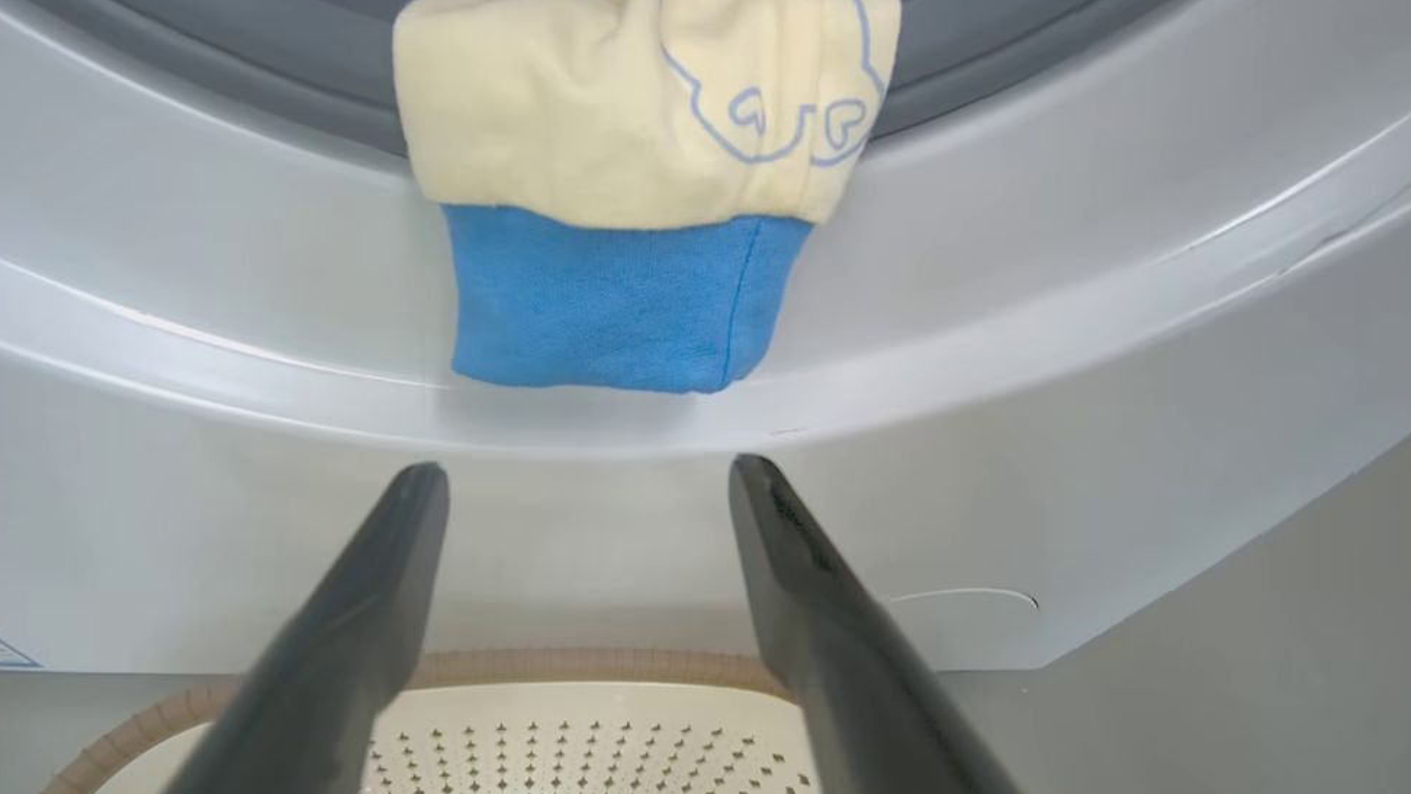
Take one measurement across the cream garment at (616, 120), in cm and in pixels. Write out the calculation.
True span ≈ 8.9 cm
Edge pixels: (401, 120), (874, 120)
Apparent span = 874 − 401 = 473 px
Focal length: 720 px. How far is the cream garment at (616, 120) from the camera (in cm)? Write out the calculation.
Depth = focal length × true span / apparent span = 720 × 8.9 / 473 = 13.5 cm
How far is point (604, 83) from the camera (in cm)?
12.3
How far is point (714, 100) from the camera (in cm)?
12.8
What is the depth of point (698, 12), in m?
0.13
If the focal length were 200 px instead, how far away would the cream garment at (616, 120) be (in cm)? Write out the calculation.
Depth = focal length × true span / apparent span = 200 × 8.9 / 473 = 3.8 cm
